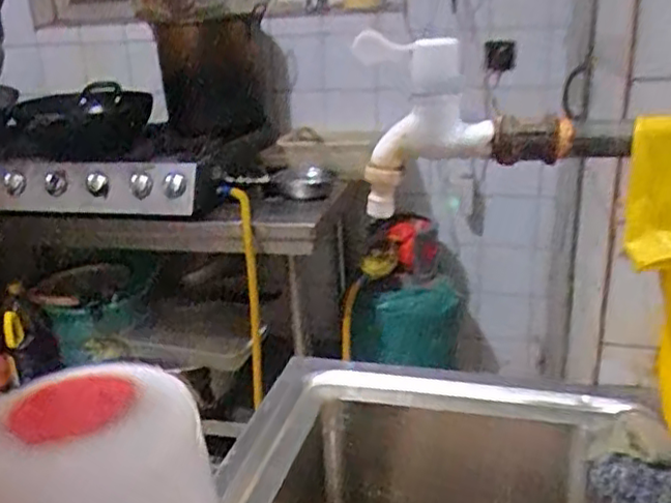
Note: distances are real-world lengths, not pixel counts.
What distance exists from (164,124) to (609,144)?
185.1 centimetres

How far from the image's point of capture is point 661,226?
349 mm

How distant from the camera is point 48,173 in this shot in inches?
63.77

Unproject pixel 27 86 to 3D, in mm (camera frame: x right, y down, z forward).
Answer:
(-941, -504, 2080)

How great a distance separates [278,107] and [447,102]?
1.620 metres

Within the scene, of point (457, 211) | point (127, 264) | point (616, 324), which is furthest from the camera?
point (457, 211)

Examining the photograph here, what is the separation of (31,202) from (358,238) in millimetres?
813

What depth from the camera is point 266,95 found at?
197.1cm

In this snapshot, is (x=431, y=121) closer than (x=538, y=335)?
Yes

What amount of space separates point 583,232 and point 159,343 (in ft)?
3.853

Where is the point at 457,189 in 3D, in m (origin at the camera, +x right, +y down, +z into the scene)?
(0.336, -0.170, 1.883)

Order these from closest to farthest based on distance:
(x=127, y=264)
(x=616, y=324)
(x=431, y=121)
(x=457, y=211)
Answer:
1. (x=431, y=121)
2. (x=616, y=324)
3. (x=127, y=264)
4. (x=457, y=211)

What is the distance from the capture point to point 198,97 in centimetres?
199.4

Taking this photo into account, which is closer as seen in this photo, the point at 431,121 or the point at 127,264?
the point at 431,121

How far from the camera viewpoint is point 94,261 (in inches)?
70.03

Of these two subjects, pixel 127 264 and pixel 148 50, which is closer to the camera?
pixel 127 264

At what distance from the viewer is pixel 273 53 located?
2.123 metres

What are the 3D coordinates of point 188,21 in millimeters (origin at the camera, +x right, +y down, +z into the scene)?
(-425, -668, 1979)

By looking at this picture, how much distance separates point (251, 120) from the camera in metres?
1.921

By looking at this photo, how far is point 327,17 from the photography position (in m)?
2.096

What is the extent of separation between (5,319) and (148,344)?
43.7 cm

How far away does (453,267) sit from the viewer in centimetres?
203.0

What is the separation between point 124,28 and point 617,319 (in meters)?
1.750
